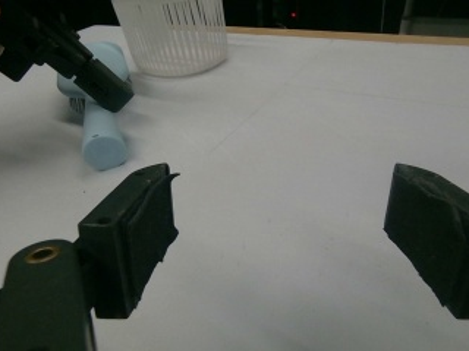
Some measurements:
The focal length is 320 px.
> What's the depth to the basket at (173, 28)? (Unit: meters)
0.338
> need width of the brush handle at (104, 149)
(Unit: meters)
0.026
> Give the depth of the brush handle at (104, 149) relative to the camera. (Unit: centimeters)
23.0
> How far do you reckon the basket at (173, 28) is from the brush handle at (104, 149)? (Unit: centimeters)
17.7
